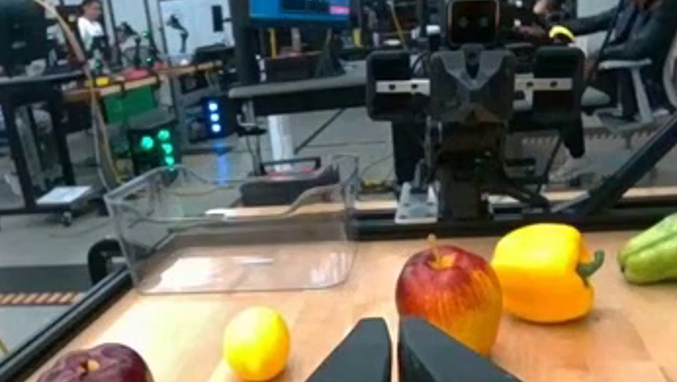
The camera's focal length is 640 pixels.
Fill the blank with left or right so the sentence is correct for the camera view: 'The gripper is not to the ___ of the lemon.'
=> left
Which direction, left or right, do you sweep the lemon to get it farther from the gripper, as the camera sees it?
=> left
